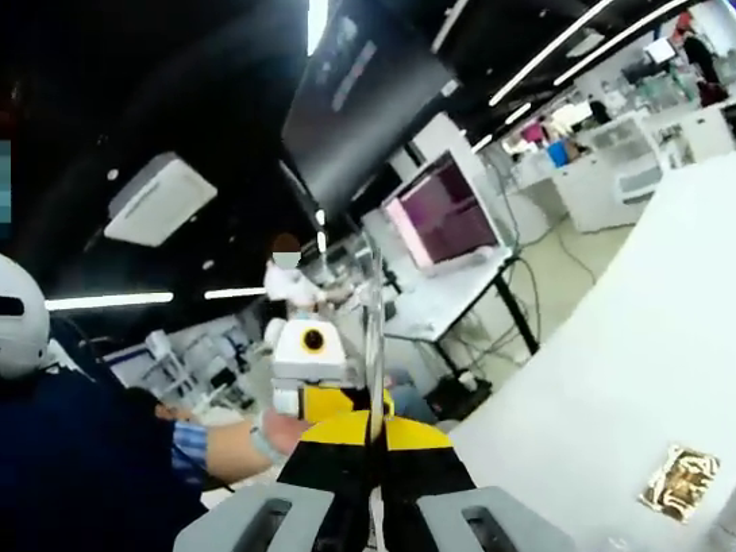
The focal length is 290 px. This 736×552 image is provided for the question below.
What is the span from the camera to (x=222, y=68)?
1.51 m

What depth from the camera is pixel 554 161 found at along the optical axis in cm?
228.9

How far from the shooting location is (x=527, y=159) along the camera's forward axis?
2.63 metres

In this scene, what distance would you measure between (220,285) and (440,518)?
518.0 cm

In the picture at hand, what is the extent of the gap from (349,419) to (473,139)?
5262 mm

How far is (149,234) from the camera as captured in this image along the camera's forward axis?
2.09 meters

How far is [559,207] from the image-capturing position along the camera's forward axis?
9.832 feet

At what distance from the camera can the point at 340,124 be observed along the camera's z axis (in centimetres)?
62.3

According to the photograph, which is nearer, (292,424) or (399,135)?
(292,424)

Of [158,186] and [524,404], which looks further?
[158,186]

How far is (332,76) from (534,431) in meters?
0.77

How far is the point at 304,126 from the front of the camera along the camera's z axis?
29.25 inches

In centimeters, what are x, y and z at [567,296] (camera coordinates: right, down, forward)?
(148.3, 14.2, 175.0)

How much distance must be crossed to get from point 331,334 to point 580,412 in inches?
11.99

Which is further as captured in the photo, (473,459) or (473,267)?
(473,267)

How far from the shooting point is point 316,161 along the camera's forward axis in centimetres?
79.0

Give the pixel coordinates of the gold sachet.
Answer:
(679, 478)

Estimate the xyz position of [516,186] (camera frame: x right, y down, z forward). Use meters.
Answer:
(1.770, -1.086, 2.988)
